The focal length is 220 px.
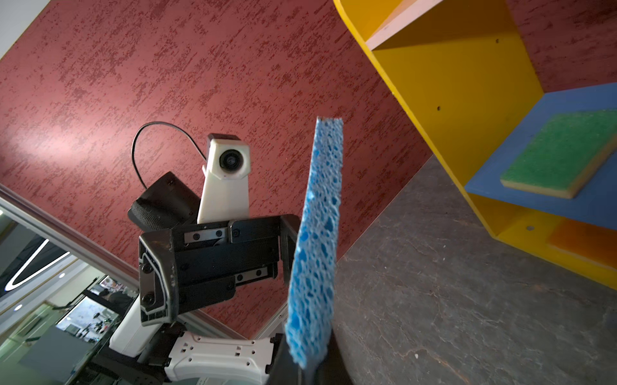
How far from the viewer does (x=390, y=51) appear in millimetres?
286

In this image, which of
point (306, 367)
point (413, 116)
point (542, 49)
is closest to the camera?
point (306, 367)

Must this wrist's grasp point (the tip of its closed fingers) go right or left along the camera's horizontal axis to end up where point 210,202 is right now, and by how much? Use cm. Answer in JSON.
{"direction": "left", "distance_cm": 8.9}

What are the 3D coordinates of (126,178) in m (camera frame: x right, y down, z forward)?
(-0.480, -0.023, 0.583)

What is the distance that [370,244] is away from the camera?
643 millimetres

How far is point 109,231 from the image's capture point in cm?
60.1

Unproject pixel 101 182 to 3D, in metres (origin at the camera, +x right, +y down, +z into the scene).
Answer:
(-0.538, -0.012, 0.573)

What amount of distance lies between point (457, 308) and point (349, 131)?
19.42 inches

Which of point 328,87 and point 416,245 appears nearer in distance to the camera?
point 416,245

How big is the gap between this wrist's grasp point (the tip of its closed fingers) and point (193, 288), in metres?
0.134

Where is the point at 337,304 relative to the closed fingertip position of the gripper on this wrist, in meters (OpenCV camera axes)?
(0.092, 0.245, 0.489)

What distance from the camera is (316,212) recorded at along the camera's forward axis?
8.0 centimetres

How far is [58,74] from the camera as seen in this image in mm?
510

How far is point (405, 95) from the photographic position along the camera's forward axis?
0.303m

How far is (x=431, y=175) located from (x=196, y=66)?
712 mm

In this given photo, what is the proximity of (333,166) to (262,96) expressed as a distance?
0.583 metres

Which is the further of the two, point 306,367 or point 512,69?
point 512,69

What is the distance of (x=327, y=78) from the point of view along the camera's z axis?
0.640m

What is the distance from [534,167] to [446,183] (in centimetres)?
31.9

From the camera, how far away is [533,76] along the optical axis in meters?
0.346

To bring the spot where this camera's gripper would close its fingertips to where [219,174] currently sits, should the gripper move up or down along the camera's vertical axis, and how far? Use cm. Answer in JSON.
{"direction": "up", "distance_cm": 6.2}

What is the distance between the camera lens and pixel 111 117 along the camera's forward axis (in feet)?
1.800

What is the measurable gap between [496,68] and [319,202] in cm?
41.7

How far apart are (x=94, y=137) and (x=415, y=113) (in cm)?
73.3

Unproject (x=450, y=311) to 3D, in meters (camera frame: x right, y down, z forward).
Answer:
(0.261, 0.209, 0.386)

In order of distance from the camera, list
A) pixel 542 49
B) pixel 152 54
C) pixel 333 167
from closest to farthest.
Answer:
pixel 333 167
pixel 542 49
pixel 152 54
